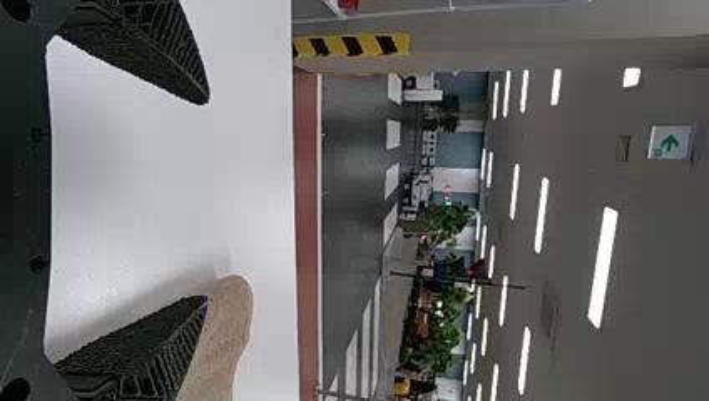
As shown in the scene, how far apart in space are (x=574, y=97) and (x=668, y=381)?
11.928 ft

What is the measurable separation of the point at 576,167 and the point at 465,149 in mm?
9614

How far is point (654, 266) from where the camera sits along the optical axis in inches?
111.52

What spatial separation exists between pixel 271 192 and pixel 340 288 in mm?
3772

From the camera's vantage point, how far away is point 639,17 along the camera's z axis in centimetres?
161.4

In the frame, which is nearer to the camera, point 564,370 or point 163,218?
point 163,218

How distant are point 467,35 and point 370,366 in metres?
5.607

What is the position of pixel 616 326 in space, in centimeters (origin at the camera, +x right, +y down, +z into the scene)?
(244.6, 119.7, 335.3)

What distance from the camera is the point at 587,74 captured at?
4466 mm

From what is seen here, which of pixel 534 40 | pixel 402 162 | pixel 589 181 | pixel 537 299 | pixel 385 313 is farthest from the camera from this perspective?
pixel 402 162

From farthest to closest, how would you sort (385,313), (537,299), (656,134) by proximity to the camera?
1. (385,313)
2. (537,299)
3. (656,134)

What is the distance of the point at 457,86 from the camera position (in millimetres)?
13501

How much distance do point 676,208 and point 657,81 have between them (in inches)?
43.24

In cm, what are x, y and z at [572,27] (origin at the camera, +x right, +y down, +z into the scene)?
(102.4, -80.7, 168.4)

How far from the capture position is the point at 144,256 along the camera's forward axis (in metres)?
0.270

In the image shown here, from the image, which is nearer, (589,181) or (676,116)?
(676,116)

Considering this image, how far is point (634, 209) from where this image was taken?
10.448 ft

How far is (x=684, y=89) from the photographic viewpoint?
8.533 feet

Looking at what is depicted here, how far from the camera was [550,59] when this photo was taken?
82.53 inches

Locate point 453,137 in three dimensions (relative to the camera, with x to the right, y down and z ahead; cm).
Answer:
(387.2, -238.8, 1412.5)

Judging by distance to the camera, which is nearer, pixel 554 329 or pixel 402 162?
pixel 554 329

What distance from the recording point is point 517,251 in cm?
767.1

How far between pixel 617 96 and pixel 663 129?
1418 mm
